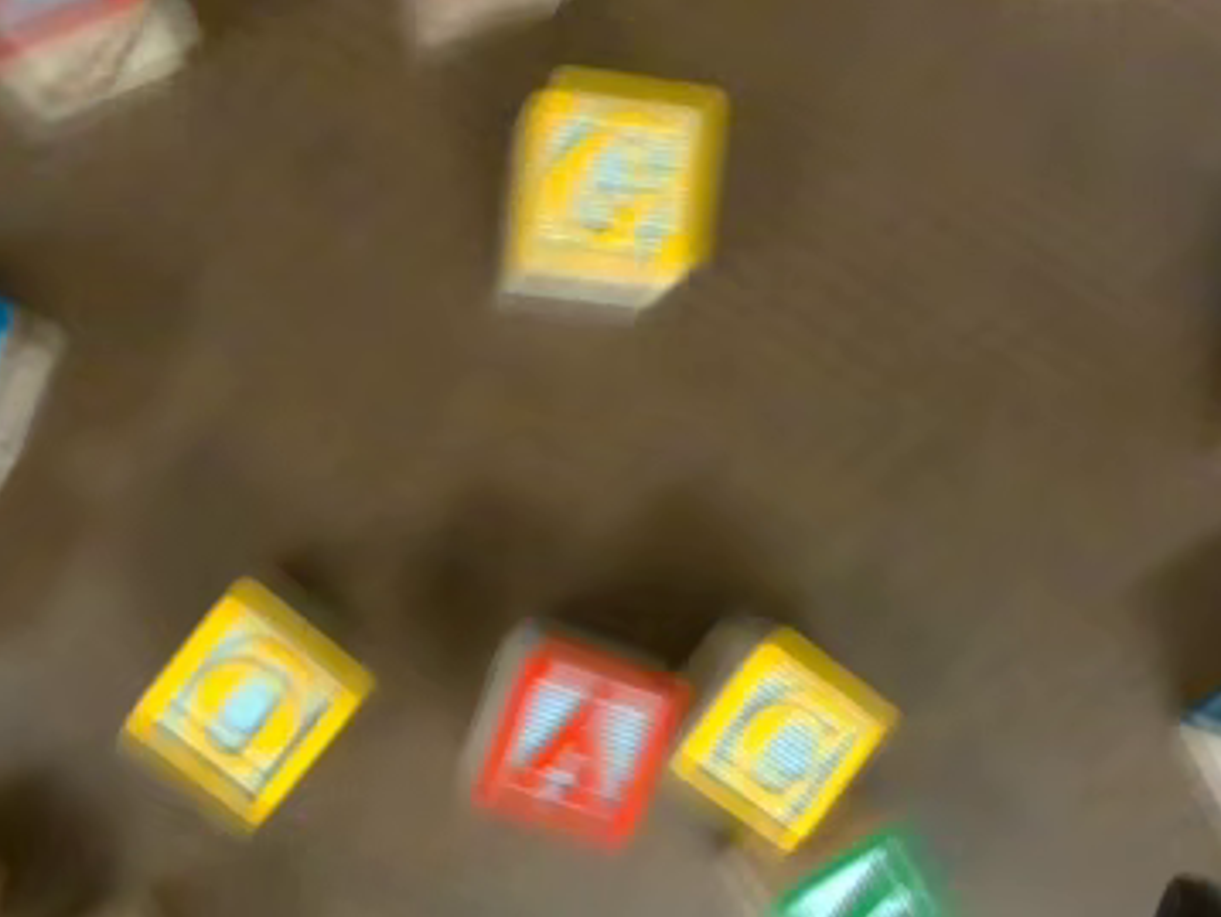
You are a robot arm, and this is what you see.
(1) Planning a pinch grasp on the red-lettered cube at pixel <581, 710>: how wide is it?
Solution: 0.034 meters
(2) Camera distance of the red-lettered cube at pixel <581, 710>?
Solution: 0.200 meters
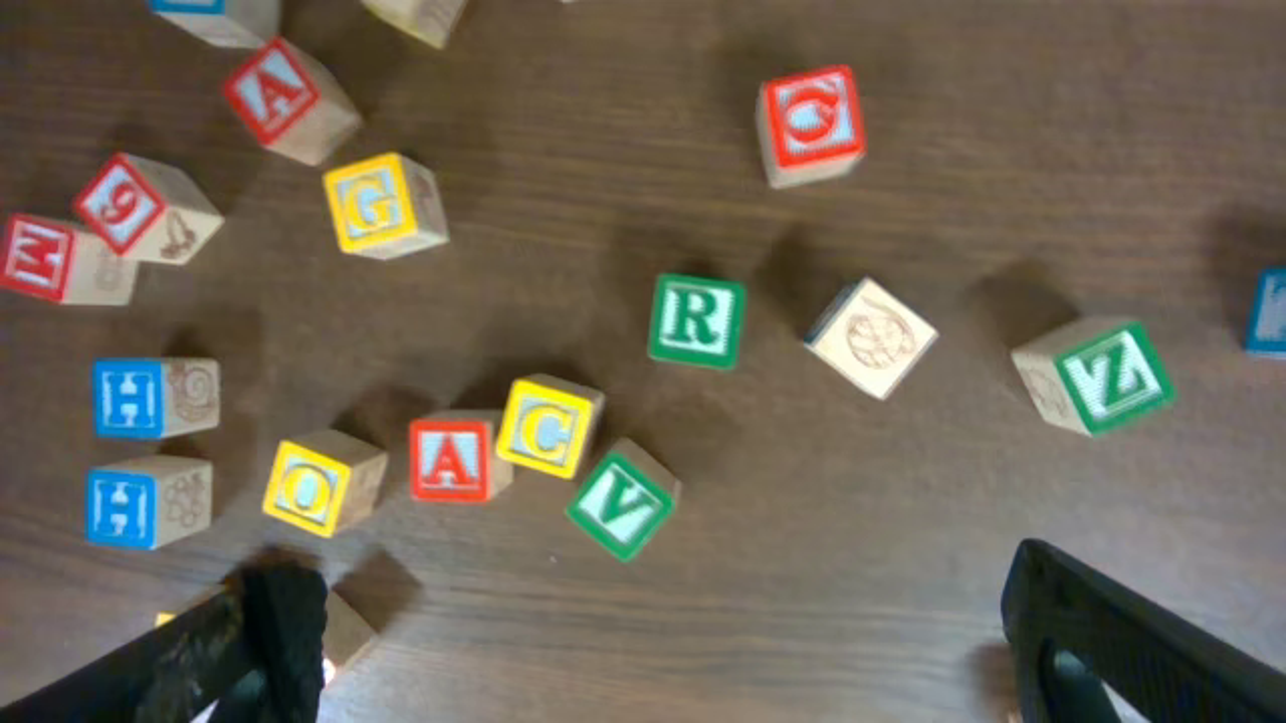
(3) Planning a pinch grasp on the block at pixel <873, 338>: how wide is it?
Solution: 0.034 meters
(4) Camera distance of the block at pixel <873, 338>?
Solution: 0.221 meters
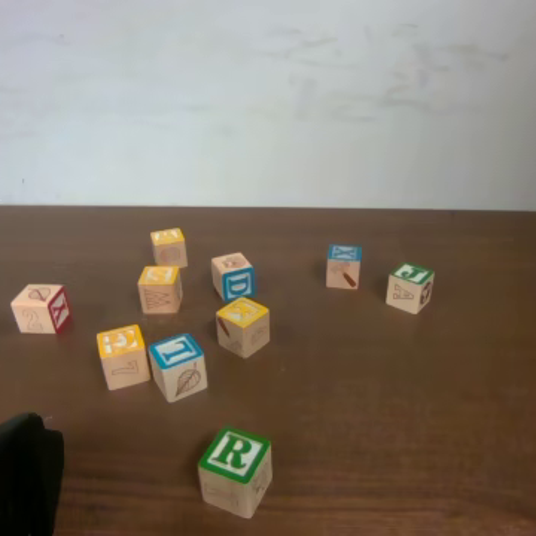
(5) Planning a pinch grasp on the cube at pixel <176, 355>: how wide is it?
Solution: 0.035 meters
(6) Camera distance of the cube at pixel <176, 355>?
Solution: 0.329 meters
